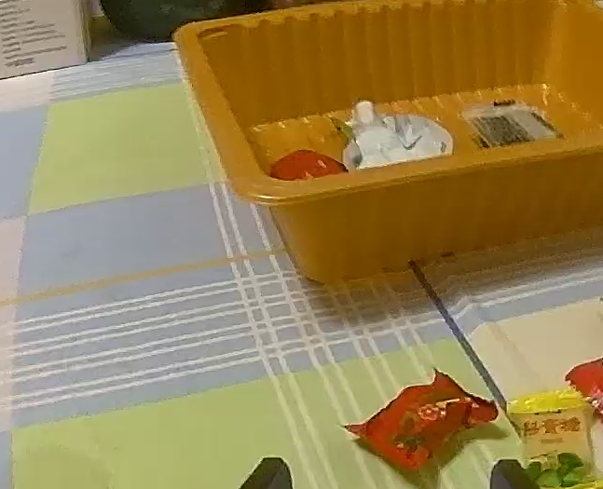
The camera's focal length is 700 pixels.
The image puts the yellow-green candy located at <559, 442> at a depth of 20.9 cm.
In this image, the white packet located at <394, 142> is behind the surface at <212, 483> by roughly 10.9 cm.
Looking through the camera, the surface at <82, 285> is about 30.2 cm away.
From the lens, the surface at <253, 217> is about 34.0 cm away.
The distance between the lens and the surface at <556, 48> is 44.0 cm.
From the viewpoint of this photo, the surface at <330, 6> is 40.7 cm away.
